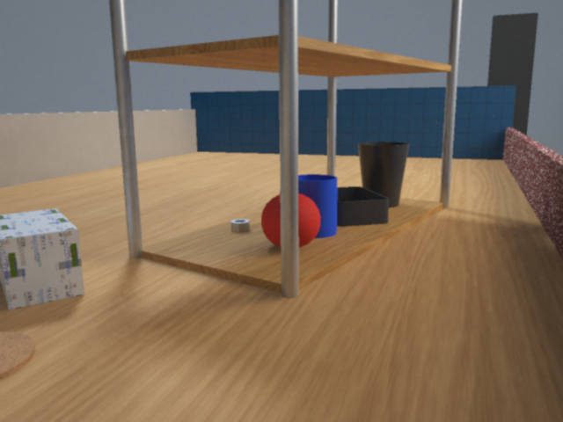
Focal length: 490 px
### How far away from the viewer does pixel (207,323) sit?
Pixel (207,323) sits about 44.6 centimetres away.

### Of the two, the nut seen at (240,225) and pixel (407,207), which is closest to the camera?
Going with the nut seen at (240,225).

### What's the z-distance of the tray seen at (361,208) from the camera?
74.8 centimetres or so.

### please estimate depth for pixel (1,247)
Its depth is about 46.4 centimetres.

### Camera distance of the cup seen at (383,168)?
The depth is 85.5 centimetres.

